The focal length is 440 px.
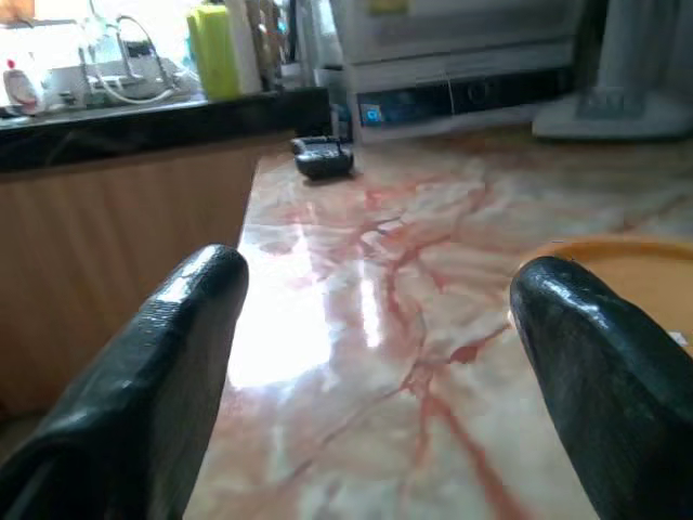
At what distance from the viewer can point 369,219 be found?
0.468 m

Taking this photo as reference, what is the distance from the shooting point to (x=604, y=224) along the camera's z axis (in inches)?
15.47

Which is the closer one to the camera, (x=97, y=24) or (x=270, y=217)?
(x=270, y=217)

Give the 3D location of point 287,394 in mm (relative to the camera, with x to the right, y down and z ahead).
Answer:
(-32, 73, 232)

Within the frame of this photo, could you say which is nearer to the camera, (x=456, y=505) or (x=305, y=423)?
(x=456, y=505)

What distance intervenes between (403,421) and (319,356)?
2.74 inches

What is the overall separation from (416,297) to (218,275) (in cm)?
23.7

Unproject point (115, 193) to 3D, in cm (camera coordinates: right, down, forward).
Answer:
(-51.4, -14.1, 96.4)

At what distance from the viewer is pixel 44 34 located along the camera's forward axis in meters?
1.191

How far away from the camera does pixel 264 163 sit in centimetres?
77.2

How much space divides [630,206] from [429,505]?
386 millimetres

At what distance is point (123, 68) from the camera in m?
1.248

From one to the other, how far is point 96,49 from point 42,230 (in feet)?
1.888

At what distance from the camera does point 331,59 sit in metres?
1.028

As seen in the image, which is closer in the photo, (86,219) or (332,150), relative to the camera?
(332,150)

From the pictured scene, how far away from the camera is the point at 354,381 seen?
0.238m

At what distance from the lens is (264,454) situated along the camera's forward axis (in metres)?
0.198

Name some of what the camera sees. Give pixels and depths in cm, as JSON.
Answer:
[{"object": "small dark gadget", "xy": [322, 158], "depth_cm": 63.3}]
